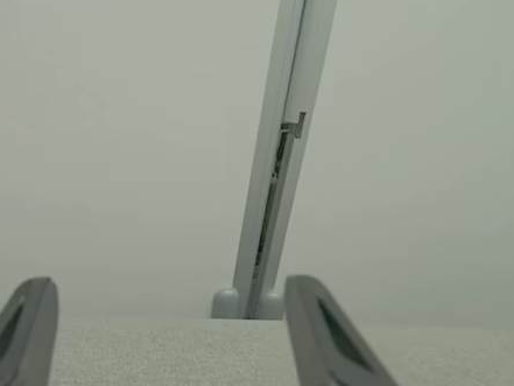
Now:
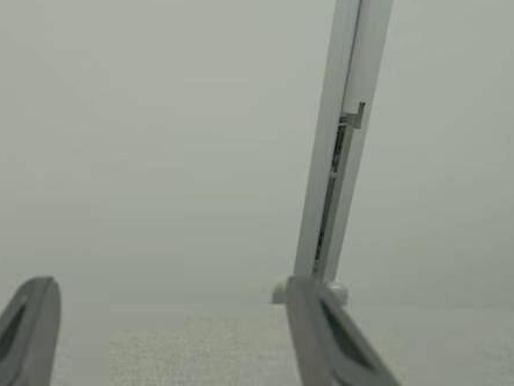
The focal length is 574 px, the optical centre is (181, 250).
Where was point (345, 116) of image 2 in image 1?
[286, 124]
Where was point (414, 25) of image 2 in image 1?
[355, 36]
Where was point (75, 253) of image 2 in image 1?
[8, 259]
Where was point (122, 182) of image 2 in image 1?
[58, 186]
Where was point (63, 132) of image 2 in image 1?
out of view
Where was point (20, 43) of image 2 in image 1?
out of view
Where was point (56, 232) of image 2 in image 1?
out of view
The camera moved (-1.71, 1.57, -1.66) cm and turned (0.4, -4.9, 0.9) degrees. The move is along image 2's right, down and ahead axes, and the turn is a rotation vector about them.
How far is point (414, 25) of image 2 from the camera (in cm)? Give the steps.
Match in image 1: (355, 36)
Lens distortion: small
With the camera's turn undone = (355, 36) rotated by (-0.4, 4.9, -0.9) degrees = (406, 31)
Disparity in x = 406 - 414 = -8 px, too small to triangulate
Depth ≈ 71.3 cm
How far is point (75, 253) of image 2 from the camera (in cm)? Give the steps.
Match in image 1: (8, 259)
Lens distortion: small
With the camera's turn undone = (8, 259) rotated by (-0.4, 4.9, -0.9) degrees = (60, 265)
Disparity in x = 60 - 75 = -15 px
Pixels from centre = 60 - 181 = -121 px
Depth = (focal length × move right - pixels from centre × move ahead) / disparity = (574 × (-1.71) - (-121) × (-1.66)) / (-15) = (-981.54 - 200.86) / (-15) = -1182.4 / (-15) = 78.8 cm
